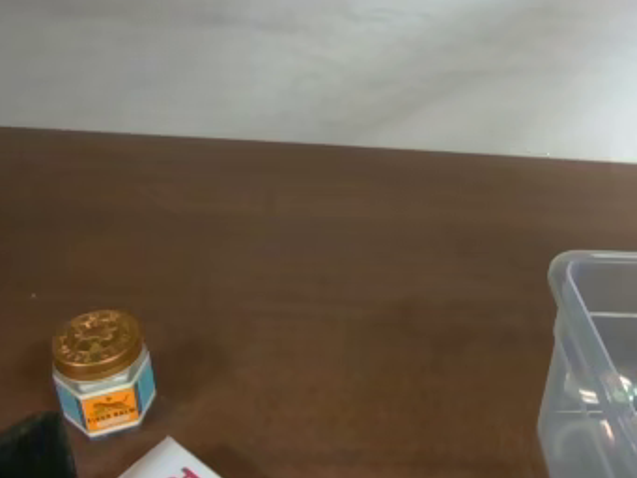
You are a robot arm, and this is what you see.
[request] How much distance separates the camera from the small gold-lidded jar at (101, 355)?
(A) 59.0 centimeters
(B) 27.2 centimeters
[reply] B
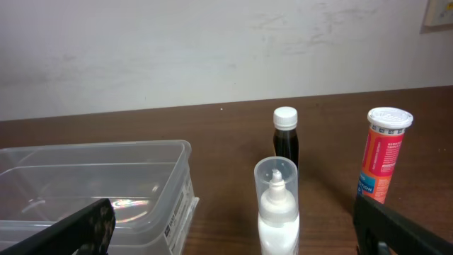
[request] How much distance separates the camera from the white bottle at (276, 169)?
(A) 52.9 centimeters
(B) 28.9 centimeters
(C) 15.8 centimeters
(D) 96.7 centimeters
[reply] C
